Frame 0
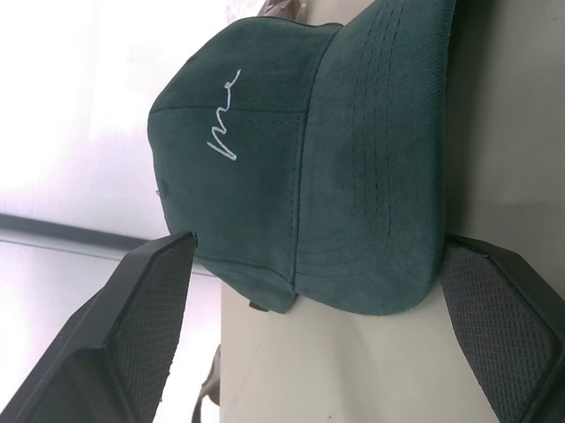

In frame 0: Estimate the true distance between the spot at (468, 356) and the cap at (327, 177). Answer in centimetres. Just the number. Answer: 8
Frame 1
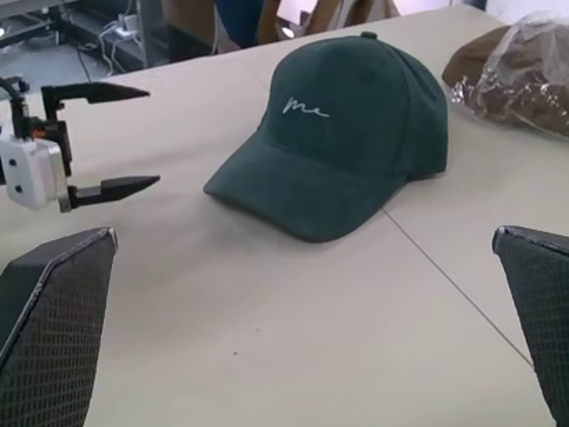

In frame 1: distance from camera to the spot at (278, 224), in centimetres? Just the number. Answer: 47
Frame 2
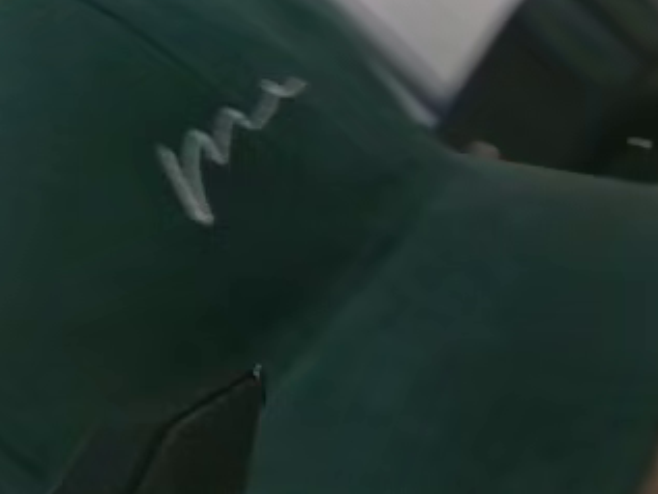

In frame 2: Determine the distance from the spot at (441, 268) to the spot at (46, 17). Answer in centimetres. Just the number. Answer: 11
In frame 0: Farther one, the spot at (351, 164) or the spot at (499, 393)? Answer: spot at (351, 164)
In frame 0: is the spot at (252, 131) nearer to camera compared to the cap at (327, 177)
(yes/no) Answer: No.
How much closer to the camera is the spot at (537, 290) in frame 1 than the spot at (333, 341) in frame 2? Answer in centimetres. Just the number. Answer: 9
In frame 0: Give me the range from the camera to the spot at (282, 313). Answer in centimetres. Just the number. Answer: 23
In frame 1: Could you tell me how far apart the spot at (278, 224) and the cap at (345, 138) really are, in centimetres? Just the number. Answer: 10
